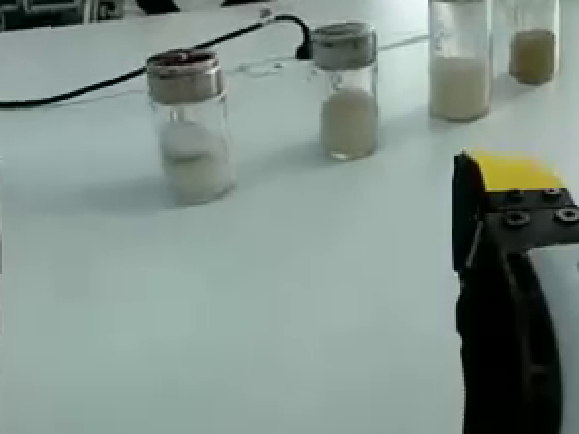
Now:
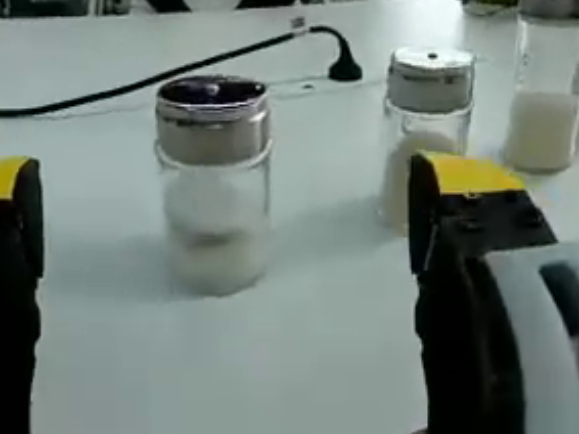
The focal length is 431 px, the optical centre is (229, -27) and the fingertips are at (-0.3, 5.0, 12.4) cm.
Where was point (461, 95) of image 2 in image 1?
[365, 54]
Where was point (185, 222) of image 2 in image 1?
[169, 151]
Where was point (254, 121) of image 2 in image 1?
[210, 73]
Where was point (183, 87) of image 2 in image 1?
[163, 56]
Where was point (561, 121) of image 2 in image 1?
[473, 78]
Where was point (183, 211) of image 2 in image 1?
[167, 143]
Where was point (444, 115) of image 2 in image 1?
[355, 71]
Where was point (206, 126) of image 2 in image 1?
[179, 78]
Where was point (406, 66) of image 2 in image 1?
[322, 35]
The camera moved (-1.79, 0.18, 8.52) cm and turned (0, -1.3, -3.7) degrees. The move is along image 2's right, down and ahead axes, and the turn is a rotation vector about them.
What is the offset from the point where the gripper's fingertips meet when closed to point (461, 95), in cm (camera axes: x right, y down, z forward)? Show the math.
Match in image 1: (365, 54)
Lens distortion: too large to triangulate
Depth ≈ 17.4 cm
Right of the camera ≈ 10.8 cm
Down from the camera ≈ 5.7 cm
Offset = (right, down, depth) - fingertips = (10.8, 5.7, 17.4) - (-0.3, 5.0, 12.4) = (11.1, 0.7, 5.0) cm
Between the fingers? no
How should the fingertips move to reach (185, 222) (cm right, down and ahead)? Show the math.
Match in image 1: (169, 151)
Lens distortion: too large to triangulate
Depth ≈ 14.4 cm
Right of the camera ≈ -1.7 cm
Down from the camera ≈ 9.5 cm
Offset = (right, down, depth) - fingertips = (-1.7, 9.5, 14.4) - (-0.3, 5.0, 12.4) = (-1.4, 4.5, 2.0) cm
Between the fingers? no
